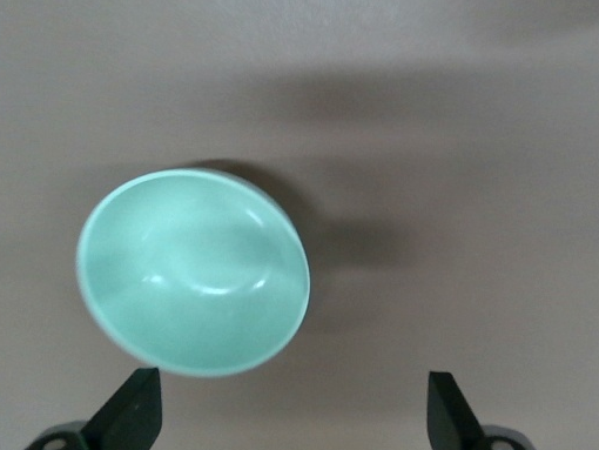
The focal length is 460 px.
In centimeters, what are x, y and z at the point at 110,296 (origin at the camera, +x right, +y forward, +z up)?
(-11.8, 29.3, -4.5)

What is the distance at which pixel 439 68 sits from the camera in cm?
26.2

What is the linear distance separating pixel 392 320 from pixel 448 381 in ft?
0.639

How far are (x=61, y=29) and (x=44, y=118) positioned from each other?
56 mm

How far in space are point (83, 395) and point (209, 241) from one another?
0.596ft

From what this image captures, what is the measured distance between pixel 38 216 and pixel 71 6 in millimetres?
139

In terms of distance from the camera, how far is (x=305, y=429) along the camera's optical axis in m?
0.374

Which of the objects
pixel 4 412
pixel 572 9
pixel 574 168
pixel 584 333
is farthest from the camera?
pixel 4 412

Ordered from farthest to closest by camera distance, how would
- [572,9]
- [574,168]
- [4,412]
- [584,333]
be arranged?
[4,412] → [584,333] → [574,168] → [572,9]

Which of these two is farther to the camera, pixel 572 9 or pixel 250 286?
pixel 250 286

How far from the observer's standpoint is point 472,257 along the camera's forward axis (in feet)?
1.002

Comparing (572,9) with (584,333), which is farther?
(584,333)

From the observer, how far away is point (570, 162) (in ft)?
0.905

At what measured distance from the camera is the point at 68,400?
1.244 feet

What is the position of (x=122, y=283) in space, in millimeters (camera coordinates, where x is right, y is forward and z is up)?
(-113, 299, -38)

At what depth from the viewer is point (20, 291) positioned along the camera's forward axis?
34.3cm

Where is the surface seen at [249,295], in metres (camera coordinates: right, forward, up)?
(-0.034, 0.315, -0.048)

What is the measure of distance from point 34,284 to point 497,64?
13.66 inches

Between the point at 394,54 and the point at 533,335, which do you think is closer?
the point at 394,54

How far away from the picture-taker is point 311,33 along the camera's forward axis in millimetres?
260

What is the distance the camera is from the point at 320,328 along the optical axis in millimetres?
336

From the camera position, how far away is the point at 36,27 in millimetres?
271
